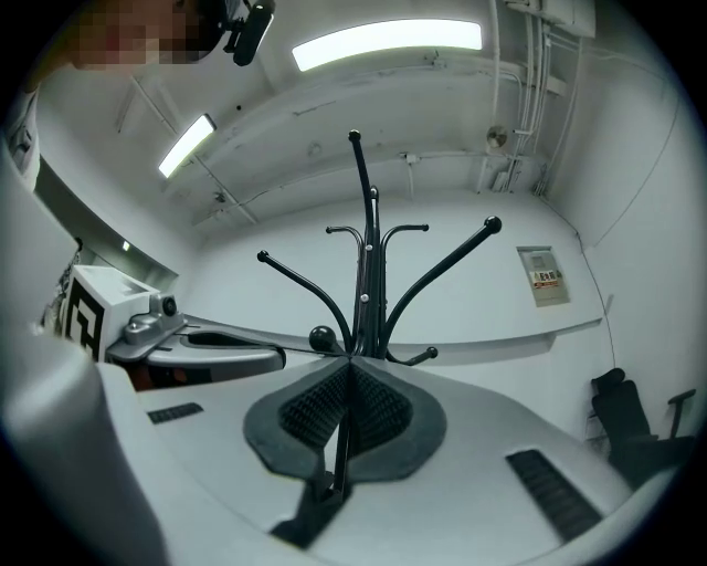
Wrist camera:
<question>Pixel column 257, row 143 vs the black coat stand located at column 365, row 275: is the first one farther from the camera?</question>
<answer>Yes</answer>
<question>Going by depth from the camera, is pixel column 340, row 195 the nearer one relative to pixel column 371, row 236?</question>
<answer>No</answer>
<question>Could you figure out which of pixel column 483, row 346 and pixel column 392, row 224 is farther away?</question>
<answer>Pixel column 392, row 224</answer>
<question>In three-dimensional space, how far apart are pixel column 257, row 143 and the black coat stand located at column 365, row 275, in m?</question>
<answer>Approx. 2.30 metres</answer>
<question>i need the depth for pixel column 400, row 253
[m]</question>
<answer>Approx. 1.40 metres</answer>
<question>I'd like the distance from the camera to pixel column 485, row 187. [m]</question>
<answer>Approx. 1.48 metres</answer>
<question>Quick check: how far is pixel column 392, row 224 from pixel column 371, row 236, in m?</question>
<answer>Approx. 1.40 metres</answer>
